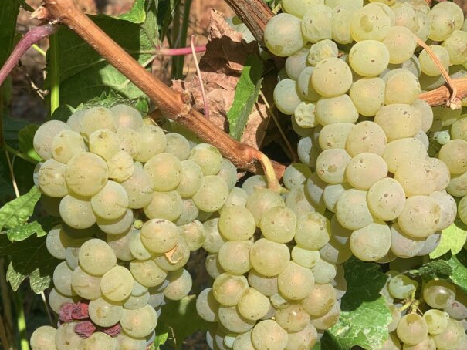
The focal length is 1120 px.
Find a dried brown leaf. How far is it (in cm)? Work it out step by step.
Position in the image: (224, 79)
Opposite edges: (211, 11), (245, 142)
Size in pixels = √((245 − 211)² + (142 − 11)²) = 135 px
Physical size ≈ 5.8 cm
Distance = focal length × physical size / size in pixels = 1120 × 5.8 / 135 = 48.1 cm
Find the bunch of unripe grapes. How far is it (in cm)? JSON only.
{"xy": [116, 243], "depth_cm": 42.2}
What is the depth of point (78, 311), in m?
0.434
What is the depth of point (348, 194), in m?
0.419
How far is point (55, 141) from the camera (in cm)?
40.3
